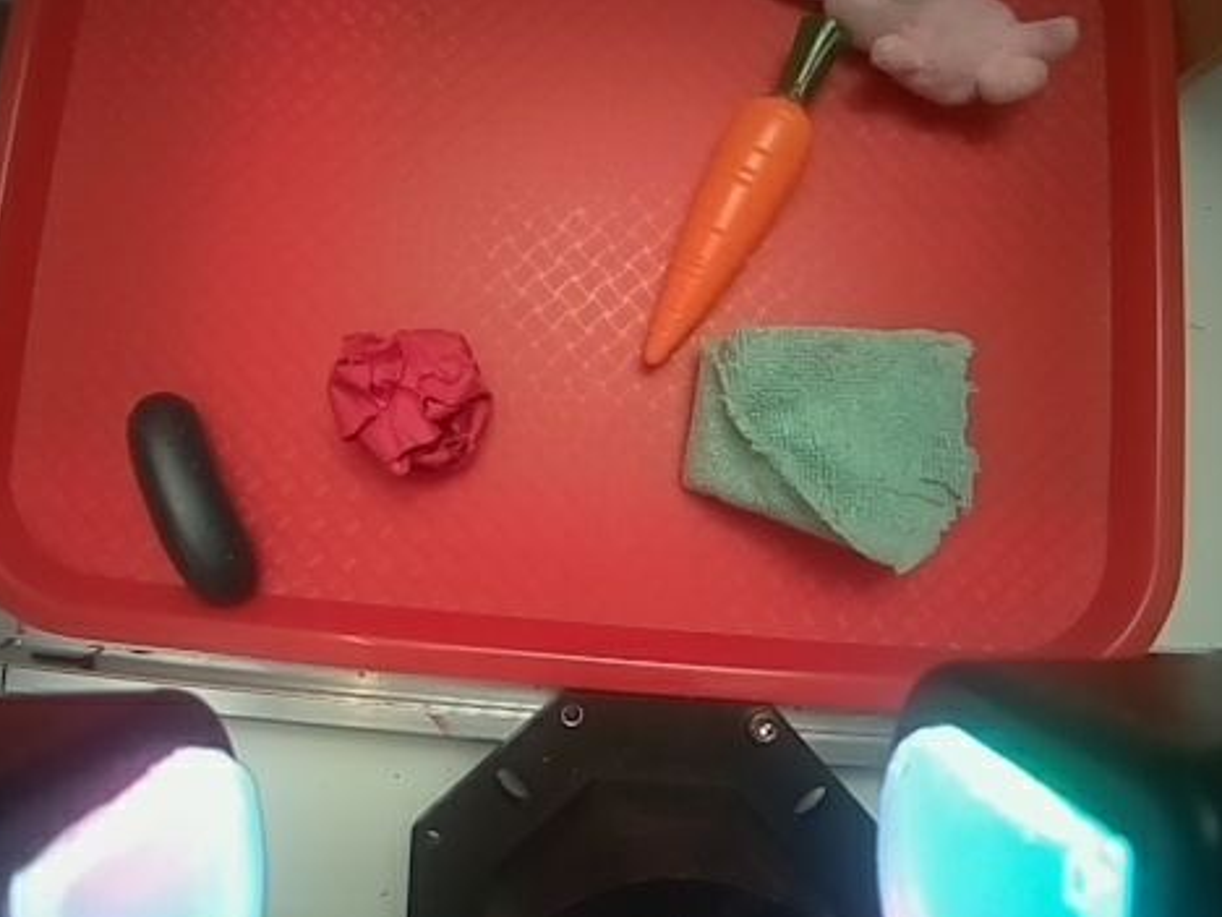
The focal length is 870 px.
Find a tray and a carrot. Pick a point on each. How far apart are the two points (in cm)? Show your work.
Tray: at (272, 22), depth: about 30.5 cm
Carrot: at (732, 223), depth: about 27.8 cm
Gap across the image: about 17.8 cm
Depth gap = 30.5 - 27.8 = 2.7 cm
Total distance = sqrt(gap across the image^2 + depth gap^2) = sqrt(17.8^2 + 2.7^2) = 18.0 cm
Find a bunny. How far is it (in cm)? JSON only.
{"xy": [917, 14], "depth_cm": 27.2}
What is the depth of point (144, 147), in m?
0.301
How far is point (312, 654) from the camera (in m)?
0.270
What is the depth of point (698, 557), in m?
0.282
